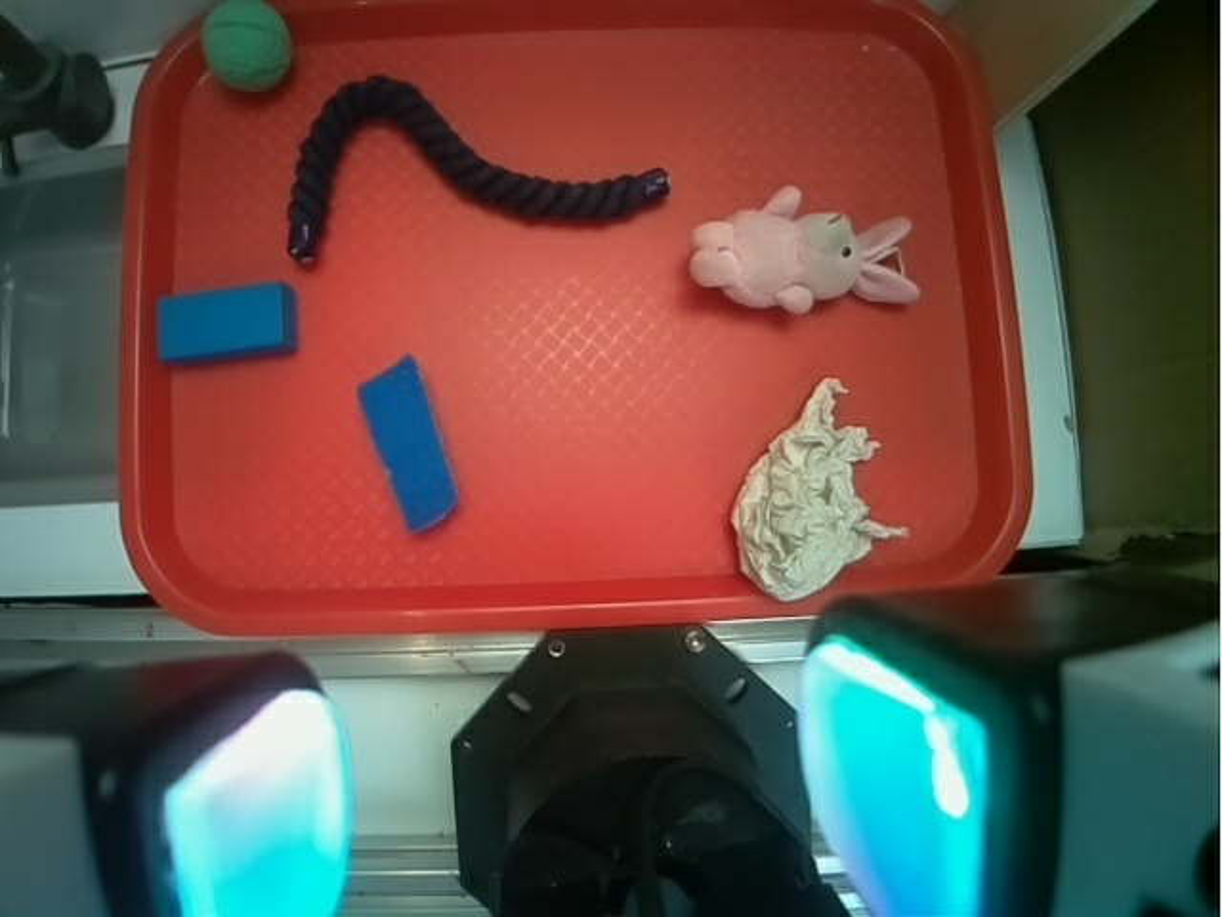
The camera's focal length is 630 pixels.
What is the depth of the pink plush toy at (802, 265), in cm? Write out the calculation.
Real size ≈ 5.3 cm
Opposite edges: (794, 187), (807, 310)
Size in pixels = √((807 − 794)² + (310 − 187)²) = 124 px
Depth = focal length × real size / size in pixels = 630 × 5.3 / 124 = 26.9 cm
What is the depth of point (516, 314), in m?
0.288
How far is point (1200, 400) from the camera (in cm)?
22.6
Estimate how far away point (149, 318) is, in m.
0.273
